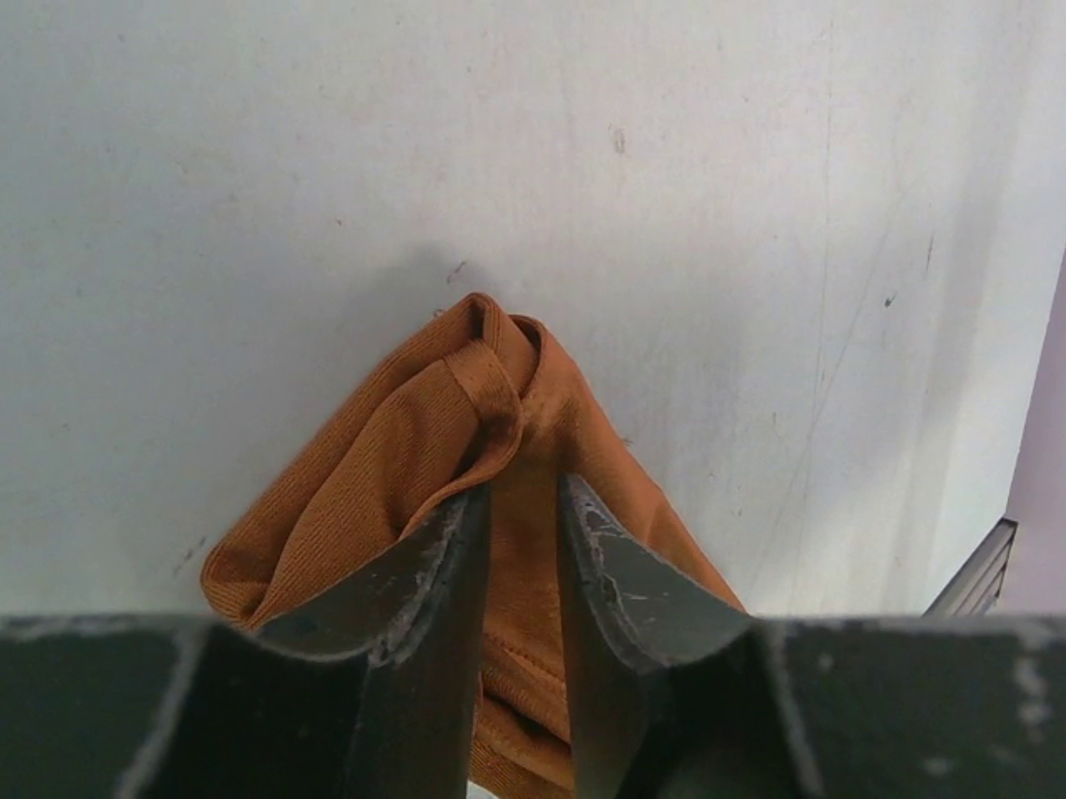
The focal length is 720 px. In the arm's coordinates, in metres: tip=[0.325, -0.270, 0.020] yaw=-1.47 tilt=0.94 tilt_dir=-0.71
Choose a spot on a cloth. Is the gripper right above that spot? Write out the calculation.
Cloth: at (472, 411)
Where the gripper would land: (510, 487)
Offset right in the picture ≈ -0.013 m
Offset up in the picture ≈ 0.020 m
Picture right, in the arm's axes = (cos(yaw), sin(yaw)) = (cos(-1.47), sin(-1.47)) = (0.101, -0.995)
Picture up, in the arm's axes = (-sin(yaw), cos(yaw)) = (0.995, 0.101)
Move = offset right × picture right + offset up × picture up = -0.013 × (0.101, -0.995) + 0.020 × (0.995, 0.101) = (0.019, 0.015) m
New position = tip + move = (0.325, -0.270) + (0.019, 0.015) = (0.344, -0.255) m
Length of the move = √(0.019² + 0.015²) = 0.024 m
Lined up (within 0.02 m)? 0.024 ≥ 0.02, so no
